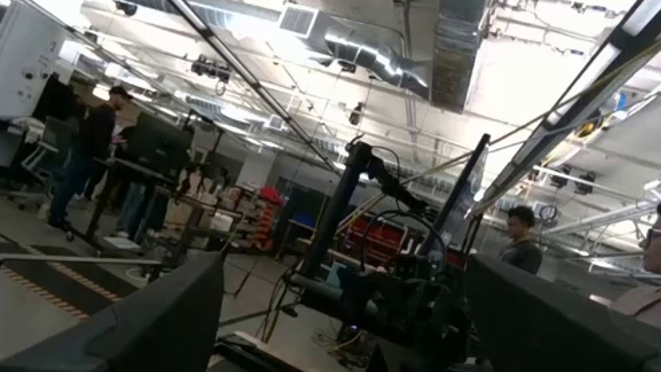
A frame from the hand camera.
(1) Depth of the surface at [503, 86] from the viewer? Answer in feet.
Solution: Roughly 11.5 ft from the viewpoint.
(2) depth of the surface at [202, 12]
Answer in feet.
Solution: The depth is 11.9 ft.
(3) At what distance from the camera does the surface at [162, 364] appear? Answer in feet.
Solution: Looks like 0.2 ft.
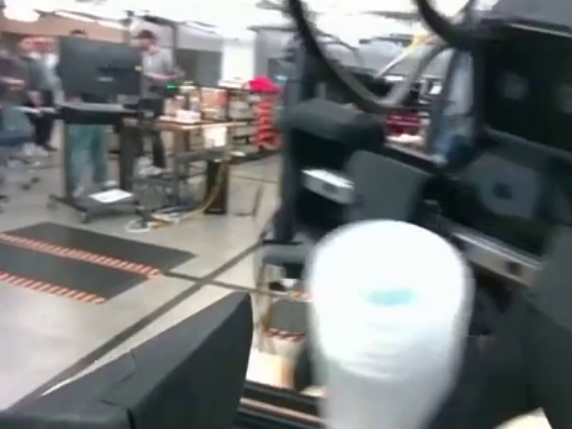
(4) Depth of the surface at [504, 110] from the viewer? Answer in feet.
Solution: Roughly 0.5 ft from the viewpoint.
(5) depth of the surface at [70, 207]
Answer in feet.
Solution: The depth is 14.5 ft.
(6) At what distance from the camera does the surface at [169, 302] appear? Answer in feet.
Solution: Looks like 9.3 ft.
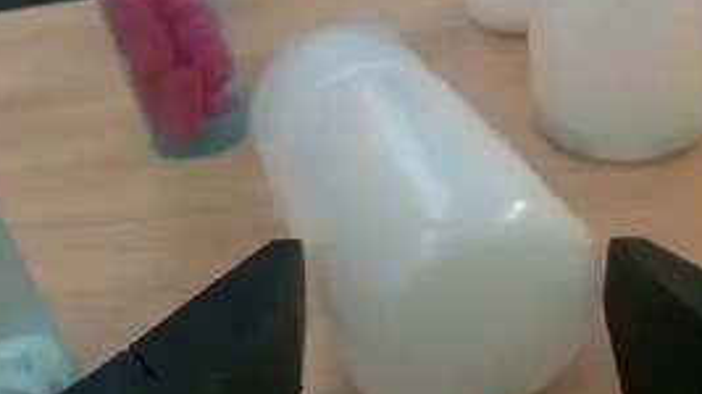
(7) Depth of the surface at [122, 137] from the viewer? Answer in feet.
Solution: Roughly 0.6 ft from the viewpoint.
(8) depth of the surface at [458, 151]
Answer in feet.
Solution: The depth is 0.3 ft.
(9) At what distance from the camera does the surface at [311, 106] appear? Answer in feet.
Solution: Looks like 0.4 ft.
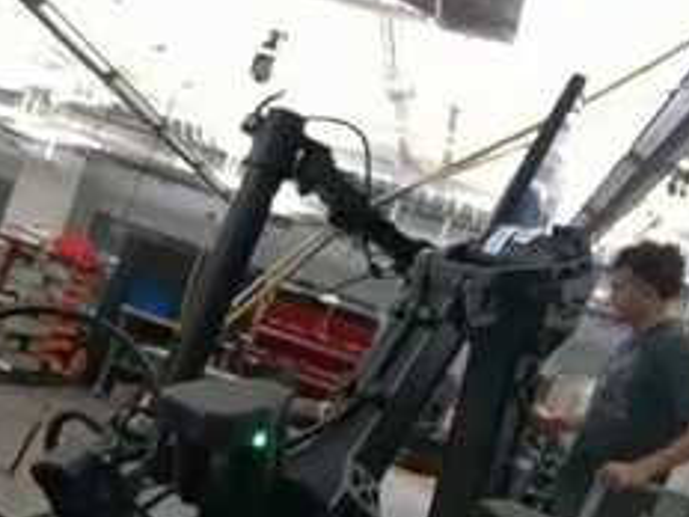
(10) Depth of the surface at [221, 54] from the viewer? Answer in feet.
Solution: Roughly 14.8 ft from the viewpoint.
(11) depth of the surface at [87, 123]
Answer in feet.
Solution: The depth is 14.7 ft.
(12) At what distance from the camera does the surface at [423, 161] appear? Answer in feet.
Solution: Looks like 15.5 ft.
